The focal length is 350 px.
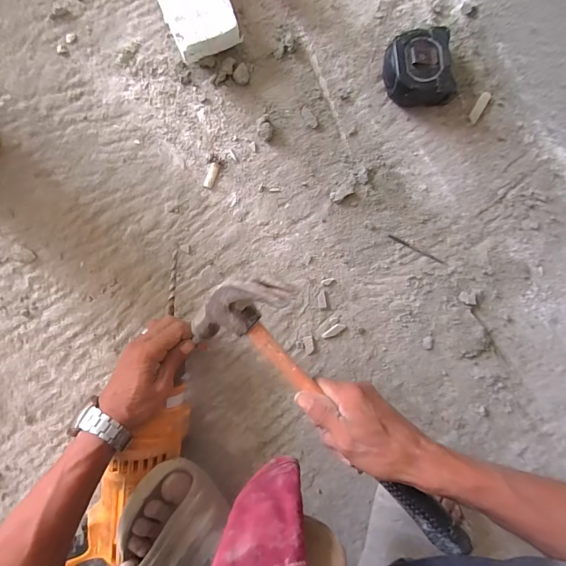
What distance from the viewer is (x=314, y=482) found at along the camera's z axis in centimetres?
45.4

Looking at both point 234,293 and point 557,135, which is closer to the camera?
point 234,293

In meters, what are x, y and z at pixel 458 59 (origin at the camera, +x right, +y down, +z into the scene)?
(0.231, -0.293, 0.461)

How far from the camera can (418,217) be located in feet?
1.509

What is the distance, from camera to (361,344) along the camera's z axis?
1.504 ft

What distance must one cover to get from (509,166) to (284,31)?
34.2 cm

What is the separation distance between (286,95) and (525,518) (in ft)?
1.570

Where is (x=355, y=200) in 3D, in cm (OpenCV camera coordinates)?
(9.3, -10.5, 45.1)

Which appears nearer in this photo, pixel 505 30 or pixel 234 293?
pixel 234 293

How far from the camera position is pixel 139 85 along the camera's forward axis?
43.8cm

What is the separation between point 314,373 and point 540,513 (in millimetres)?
252

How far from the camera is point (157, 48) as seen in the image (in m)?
0.438

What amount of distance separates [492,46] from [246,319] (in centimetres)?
47.2

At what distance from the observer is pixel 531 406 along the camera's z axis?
1.559 feet

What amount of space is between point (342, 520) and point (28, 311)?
0.476 metres

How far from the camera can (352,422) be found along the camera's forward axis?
0.286 meters

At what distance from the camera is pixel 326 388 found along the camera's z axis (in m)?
0.319

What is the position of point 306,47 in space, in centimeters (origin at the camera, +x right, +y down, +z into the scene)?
(3.0, -29.9, 44.7)

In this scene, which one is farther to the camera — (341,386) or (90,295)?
(90,295)

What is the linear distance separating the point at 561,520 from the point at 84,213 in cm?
54.4

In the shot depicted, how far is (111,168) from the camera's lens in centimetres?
43.9
